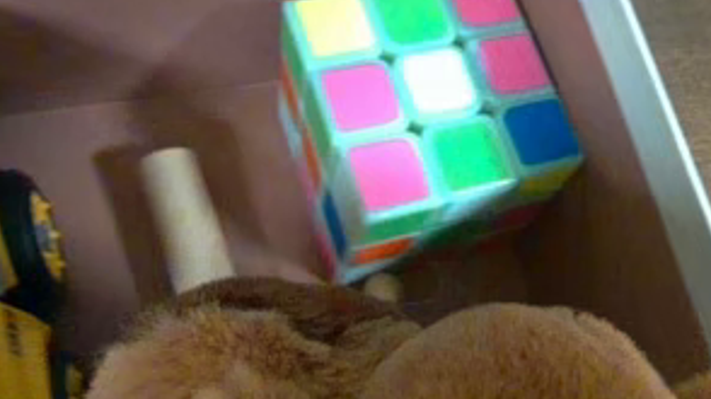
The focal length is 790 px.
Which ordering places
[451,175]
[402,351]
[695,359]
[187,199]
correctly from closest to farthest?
[402,351], [695,359], [451,175], [187,199]

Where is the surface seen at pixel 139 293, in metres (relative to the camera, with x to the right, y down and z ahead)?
(-0.055, 0.025, 0.217)

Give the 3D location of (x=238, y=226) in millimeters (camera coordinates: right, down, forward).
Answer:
(-31, 8, 229)

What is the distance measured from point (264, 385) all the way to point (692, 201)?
0.319ft

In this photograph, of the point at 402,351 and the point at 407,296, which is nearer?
the point at 402,351

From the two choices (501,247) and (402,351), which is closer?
(402,351)

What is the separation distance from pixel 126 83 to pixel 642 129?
0.138m

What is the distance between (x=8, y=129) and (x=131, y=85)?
0.111ft

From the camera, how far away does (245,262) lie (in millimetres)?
225

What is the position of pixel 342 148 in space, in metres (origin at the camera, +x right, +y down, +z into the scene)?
(-0.002, -0.011, 0.181)

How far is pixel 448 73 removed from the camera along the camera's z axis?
18.9 centimetres

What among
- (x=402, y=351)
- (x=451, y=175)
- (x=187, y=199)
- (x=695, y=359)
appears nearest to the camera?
(x=402, y=351)

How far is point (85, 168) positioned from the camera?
0.230 metres

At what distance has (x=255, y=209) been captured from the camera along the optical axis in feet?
0.760

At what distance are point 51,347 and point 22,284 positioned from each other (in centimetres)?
1.5

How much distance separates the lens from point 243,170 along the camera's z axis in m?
0.235

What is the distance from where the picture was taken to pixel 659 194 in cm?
15.8

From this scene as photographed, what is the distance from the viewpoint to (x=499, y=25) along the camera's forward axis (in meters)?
0.195

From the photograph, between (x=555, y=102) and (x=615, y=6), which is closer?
(x=615, y=6)

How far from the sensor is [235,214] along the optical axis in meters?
0.230

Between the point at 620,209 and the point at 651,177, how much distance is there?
0.015 m

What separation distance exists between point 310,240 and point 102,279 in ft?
0.179

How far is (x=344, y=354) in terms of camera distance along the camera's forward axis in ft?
0.316
